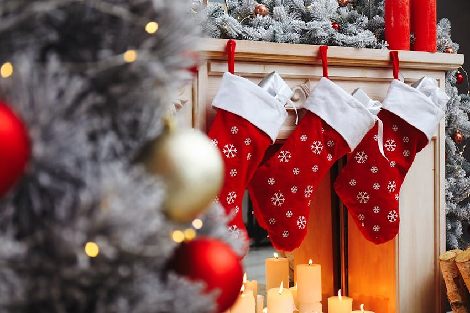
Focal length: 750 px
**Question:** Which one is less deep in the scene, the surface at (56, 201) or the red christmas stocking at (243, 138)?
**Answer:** The surface at (56, 201) is closest.

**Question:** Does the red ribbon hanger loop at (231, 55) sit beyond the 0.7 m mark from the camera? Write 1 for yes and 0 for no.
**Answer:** 1

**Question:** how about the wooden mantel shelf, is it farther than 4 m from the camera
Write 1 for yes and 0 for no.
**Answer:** 0

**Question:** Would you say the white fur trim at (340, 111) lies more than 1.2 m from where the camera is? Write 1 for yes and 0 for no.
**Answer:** 1

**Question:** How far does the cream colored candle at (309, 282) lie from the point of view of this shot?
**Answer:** 2.00 m.

